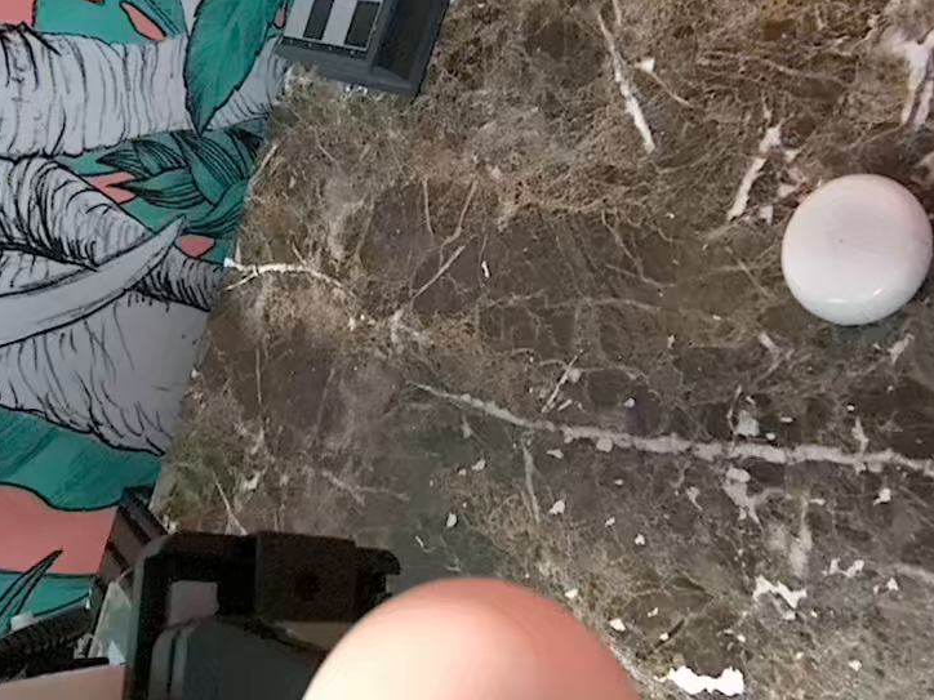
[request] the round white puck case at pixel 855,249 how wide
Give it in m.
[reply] 0.048
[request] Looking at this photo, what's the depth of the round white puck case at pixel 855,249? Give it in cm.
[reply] 29.7
